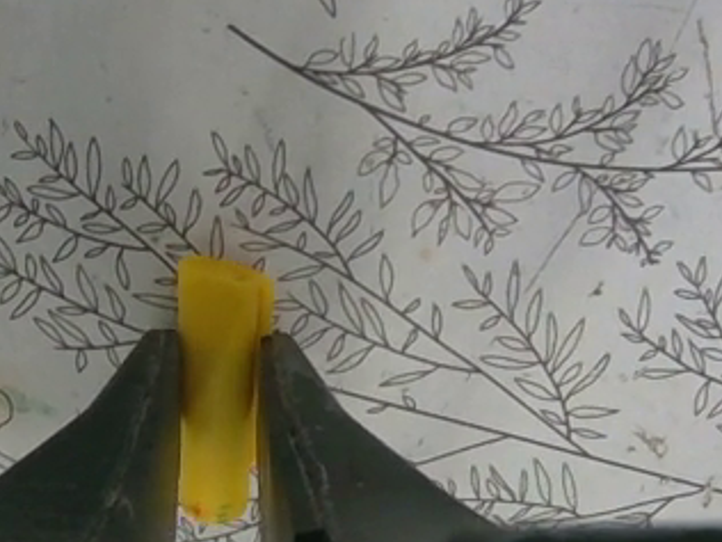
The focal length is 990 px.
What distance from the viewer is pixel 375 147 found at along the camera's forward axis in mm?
147

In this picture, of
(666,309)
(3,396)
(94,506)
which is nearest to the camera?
(94,506)

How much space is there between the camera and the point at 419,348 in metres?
0.16

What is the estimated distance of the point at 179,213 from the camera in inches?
5.65

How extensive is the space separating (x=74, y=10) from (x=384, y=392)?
3.03 inches

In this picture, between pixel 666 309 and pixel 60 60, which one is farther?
pixel 666 309

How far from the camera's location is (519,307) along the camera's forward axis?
0.16 m

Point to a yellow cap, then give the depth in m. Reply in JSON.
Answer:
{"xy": [222, 339], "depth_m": 0.144}

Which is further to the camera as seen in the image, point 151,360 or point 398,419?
point 398,419

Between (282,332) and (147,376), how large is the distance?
30mm

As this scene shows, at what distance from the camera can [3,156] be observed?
0.440 feet

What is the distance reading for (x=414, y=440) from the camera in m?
0.17

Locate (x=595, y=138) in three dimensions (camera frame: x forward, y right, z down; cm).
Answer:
(15.5, 3.5, -2.0)

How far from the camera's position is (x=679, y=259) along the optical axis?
6.55 inches

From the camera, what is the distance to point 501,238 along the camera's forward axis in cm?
15.7

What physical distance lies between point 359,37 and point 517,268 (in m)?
0.04

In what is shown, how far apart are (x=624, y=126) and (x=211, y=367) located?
72 millimetres

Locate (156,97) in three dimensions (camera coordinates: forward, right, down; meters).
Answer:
(0.136, -0.029, -0.024)
